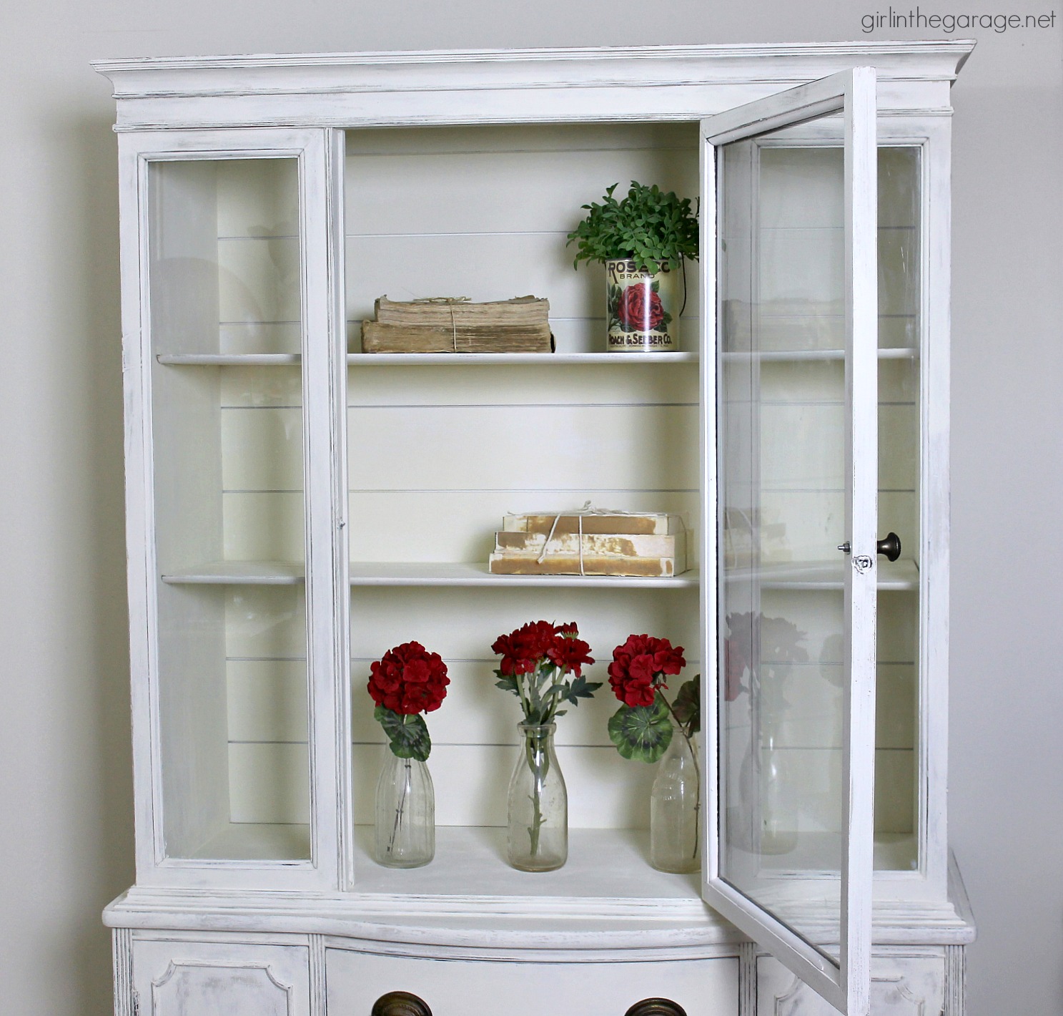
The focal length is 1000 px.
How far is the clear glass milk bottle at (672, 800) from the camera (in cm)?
179.6
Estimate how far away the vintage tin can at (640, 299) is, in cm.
176.1
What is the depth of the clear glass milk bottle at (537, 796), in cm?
181.2
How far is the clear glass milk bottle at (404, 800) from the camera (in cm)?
182.7
